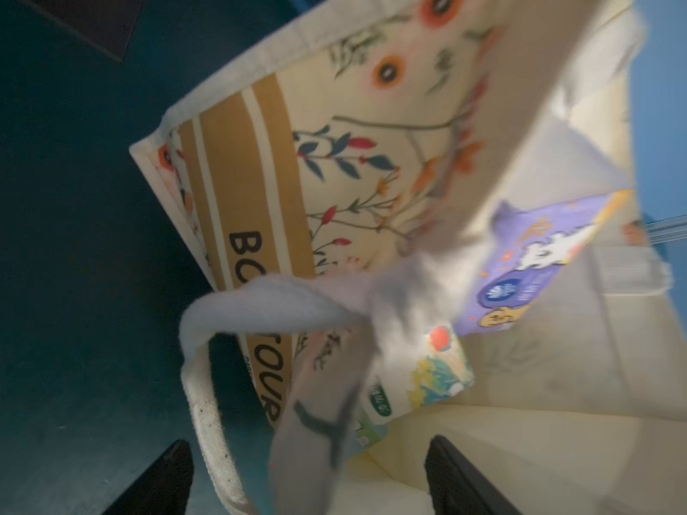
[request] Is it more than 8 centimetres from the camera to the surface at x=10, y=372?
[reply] yes
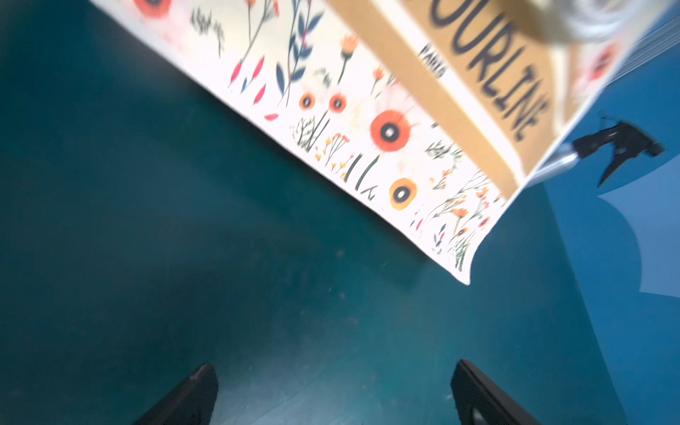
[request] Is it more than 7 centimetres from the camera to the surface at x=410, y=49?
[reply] yes
